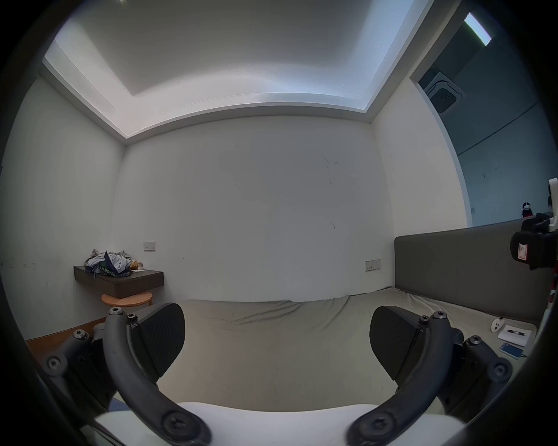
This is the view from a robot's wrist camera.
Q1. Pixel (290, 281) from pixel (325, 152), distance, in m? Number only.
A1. 1.26

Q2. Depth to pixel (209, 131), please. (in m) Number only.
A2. 1.50

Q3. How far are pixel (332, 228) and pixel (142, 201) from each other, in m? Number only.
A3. 1.97

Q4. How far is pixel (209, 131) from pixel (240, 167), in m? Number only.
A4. 0.61

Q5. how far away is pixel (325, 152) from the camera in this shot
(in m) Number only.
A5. 1.50

